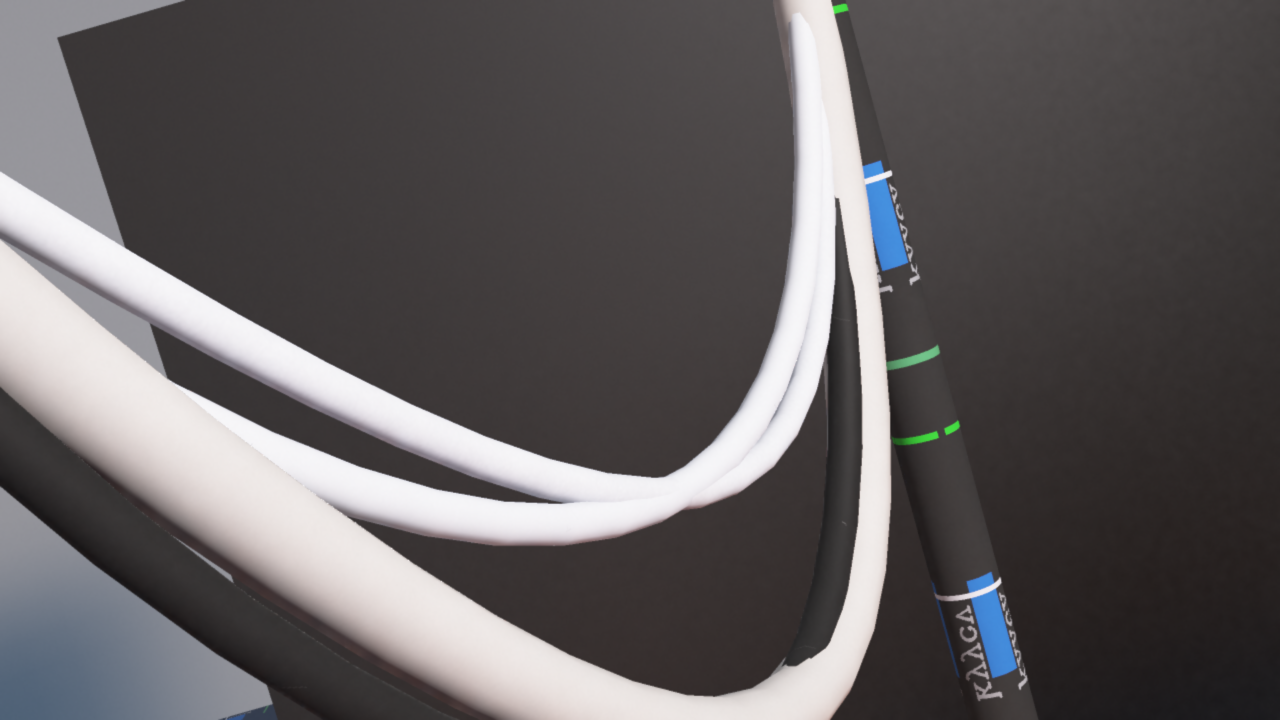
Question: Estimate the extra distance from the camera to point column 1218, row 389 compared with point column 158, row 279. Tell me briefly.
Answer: 659 millimeters behind.

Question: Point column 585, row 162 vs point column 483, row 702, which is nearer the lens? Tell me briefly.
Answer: Looks like point column 483, row 702.

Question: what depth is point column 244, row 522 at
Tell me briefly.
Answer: Approximately 197 millimeters.

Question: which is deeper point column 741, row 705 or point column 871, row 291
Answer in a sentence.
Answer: Point column 871, row 291 is deeper.

